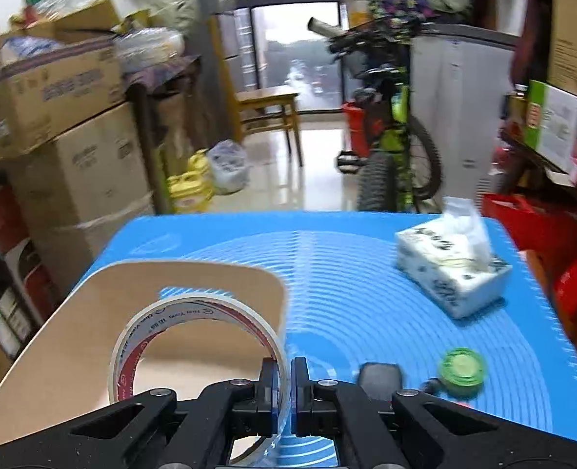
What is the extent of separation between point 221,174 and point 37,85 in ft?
3.63

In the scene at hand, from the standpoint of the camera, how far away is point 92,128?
2.959 feet

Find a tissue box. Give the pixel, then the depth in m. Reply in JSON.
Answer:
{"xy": [452, 273], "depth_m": 0.377}

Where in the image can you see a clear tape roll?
(188, 325)

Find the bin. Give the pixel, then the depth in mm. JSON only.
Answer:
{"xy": [57, 370], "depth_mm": 259}

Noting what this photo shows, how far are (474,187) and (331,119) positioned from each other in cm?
189.4

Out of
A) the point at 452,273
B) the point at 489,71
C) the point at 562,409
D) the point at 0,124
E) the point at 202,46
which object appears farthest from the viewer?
the point at 202,46

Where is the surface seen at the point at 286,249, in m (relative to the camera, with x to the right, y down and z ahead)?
(-0.003, 0.022, 0.532)

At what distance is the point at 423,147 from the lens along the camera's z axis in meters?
1.37

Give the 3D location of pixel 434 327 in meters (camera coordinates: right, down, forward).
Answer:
(0.164, 0.101, 0.377)

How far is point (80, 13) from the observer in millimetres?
897

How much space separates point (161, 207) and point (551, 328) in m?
1.35

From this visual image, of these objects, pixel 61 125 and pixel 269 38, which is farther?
pixel 269 38

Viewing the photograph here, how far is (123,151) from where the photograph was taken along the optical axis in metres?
1.07

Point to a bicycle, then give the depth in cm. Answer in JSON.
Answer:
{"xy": [389, 135], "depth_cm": 97.9}

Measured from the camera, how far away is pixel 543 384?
11.30 inches

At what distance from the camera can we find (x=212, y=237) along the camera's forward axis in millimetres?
578

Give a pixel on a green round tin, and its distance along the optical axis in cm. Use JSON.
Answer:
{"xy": [462, 366], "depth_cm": 30.3}

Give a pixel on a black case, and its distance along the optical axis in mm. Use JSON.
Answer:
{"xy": [378, 374], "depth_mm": 314}

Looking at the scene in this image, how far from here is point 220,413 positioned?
0.247 ft

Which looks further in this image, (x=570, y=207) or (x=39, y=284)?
(x=39, y=284)

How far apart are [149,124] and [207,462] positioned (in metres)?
1.34

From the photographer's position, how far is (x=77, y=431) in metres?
0.06
